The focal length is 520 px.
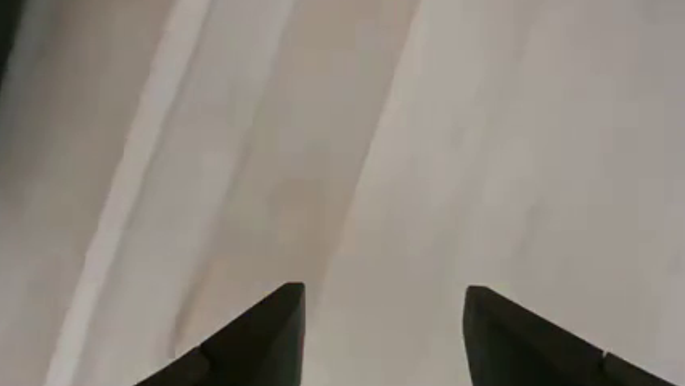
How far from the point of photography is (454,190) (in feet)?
0.72

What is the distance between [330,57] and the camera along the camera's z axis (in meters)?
0.22

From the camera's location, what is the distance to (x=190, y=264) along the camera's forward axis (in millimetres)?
211

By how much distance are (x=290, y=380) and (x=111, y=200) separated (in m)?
0.15

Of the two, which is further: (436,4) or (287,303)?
(436,4)

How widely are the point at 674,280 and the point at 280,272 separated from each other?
0.550 feet

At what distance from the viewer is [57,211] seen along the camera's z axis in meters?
0.21

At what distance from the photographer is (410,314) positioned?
0.21 meters

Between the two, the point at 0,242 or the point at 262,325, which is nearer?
the point at 262,325

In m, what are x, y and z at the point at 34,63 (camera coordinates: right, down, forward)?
(-0.126, -0.053, 0.211)

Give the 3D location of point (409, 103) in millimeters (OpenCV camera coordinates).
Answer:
(28, -37, 219)

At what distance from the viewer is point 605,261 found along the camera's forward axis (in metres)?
0.22

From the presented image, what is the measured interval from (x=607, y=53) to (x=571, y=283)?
99mm

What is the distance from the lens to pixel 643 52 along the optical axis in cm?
22.5

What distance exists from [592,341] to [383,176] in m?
0.11

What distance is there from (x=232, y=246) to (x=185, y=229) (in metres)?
0.02

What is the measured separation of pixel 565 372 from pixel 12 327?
0.712 ft

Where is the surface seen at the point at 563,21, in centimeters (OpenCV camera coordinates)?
(9.3, -7.2, 22.4)

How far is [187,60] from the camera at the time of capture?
0.21 meters

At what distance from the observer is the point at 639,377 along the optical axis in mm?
67

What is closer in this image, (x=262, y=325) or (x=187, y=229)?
(x=262, y=325)
